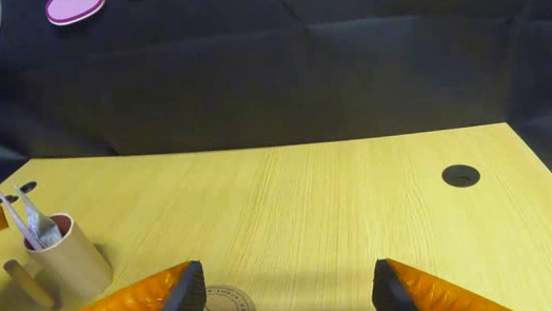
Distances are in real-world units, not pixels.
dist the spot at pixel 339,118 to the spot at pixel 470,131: 22.8cm.
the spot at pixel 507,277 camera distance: 25.7cm.
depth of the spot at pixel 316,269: 33.9cm.
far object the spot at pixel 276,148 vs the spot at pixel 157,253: The spot at pixel 276,148.
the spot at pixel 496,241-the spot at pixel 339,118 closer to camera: The spot at pixel 496,241.
